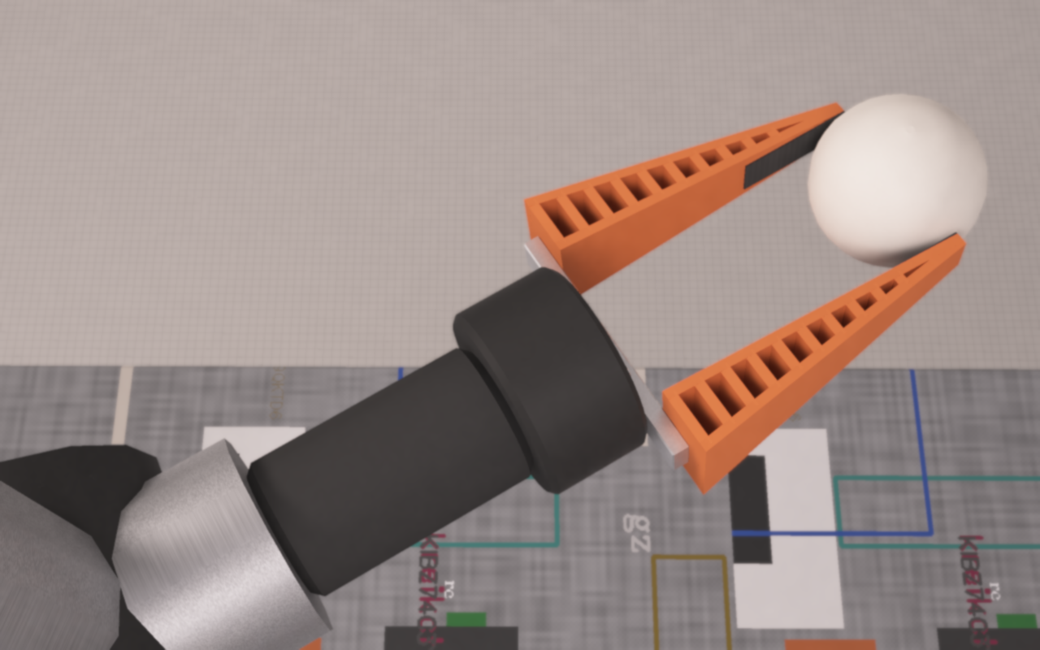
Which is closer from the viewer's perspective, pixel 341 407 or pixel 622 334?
pixel 341 407

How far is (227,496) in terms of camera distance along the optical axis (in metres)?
0.371

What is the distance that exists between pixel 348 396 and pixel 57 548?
357 mm

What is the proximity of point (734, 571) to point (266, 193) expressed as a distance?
903 millimetres

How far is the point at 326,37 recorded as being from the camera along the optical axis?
1510mm

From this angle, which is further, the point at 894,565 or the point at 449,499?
the point at 894,565

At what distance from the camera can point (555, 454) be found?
15.23 inches

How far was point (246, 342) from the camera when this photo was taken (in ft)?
4.484

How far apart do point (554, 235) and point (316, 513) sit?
115 millimetres

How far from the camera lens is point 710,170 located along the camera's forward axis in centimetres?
43.2

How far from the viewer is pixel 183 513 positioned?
0.370m

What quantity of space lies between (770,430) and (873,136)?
0.318 feet

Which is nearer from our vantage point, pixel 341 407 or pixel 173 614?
pixel 173 614

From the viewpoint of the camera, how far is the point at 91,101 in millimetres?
1476

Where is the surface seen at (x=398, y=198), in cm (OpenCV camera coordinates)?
(-13.1, -13.6, 143.1)

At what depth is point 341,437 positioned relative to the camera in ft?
1.274

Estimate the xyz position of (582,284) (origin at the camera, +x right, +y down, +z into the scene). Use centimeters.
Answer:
(2.1, -1.3, 44.2)
